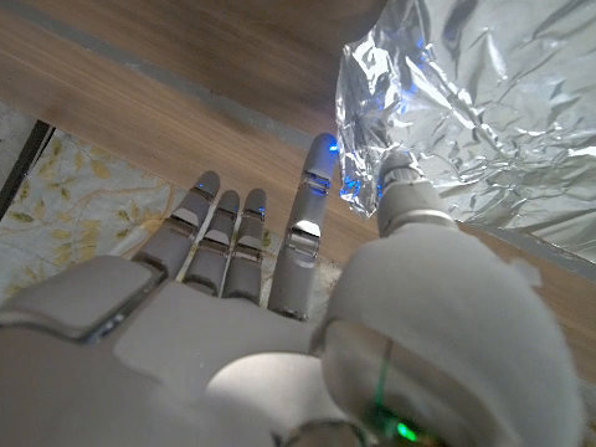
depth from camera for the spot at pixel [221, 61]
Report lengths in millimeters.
about 173 mm
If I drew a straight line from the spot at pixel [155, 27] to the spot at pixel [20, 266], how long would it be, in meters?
about 0.443 m
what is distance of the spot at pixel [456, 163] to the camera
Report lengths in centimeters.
about 14.8 cm
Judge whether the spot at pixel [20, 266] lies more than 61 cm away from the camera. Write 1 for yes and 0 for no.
0
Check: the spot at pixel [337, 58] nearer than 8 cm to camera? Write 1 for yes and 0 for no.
0
